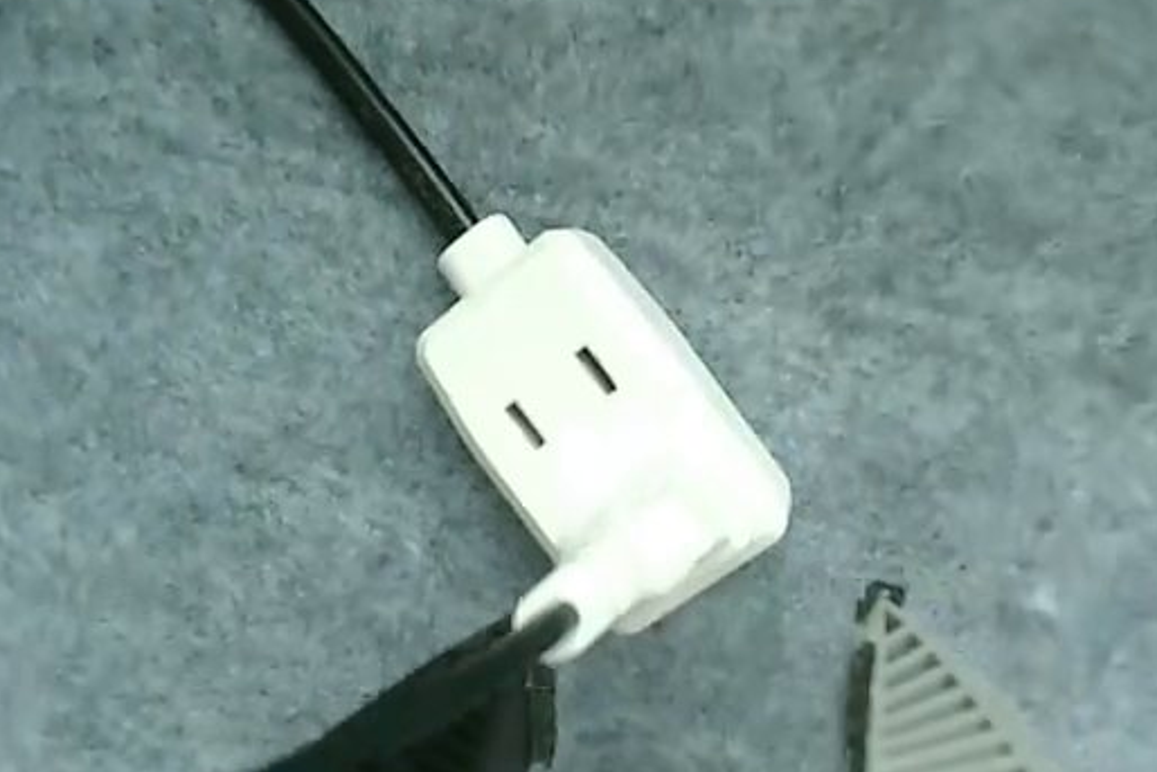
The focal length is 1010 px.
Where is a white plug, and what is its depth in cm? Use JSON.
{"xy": [602, 426], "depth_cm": 12.1}
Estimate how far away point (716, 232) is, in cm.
13.3
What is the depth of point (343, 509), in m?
0.153
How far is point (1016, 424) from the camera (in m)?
0.132
